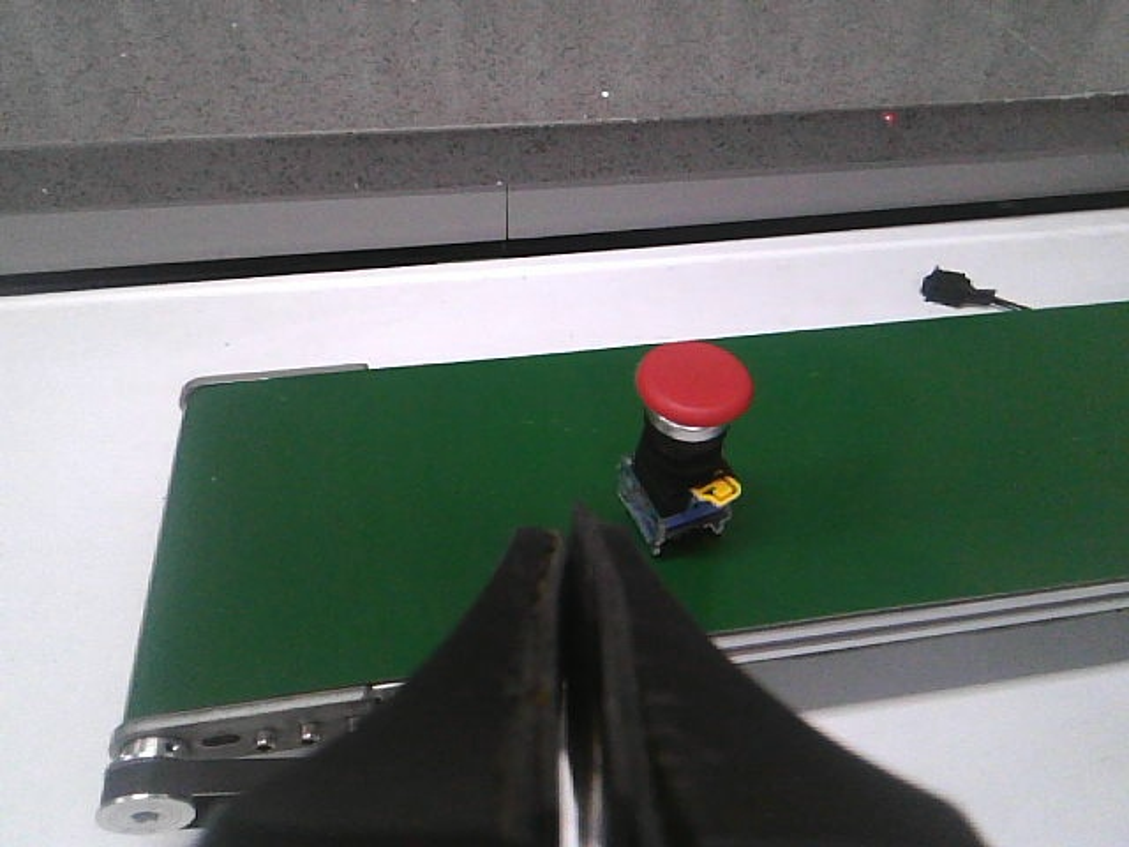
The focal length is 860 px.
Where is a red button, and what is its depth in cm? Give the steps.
Position in the image: (695, 383)
Endpoints: (635, 383), (752, 383)
Size in pixels = 752 - 635 = 117 px
True size ≈ 3.7 cm
Distance = focal length * true size / size in pixels = 860 * 3.7 / 117 = 27.2 cm
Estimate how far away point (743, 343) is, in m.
0.41
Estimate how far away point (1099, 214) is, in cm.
62.0
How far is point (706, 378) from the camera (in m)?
0.28
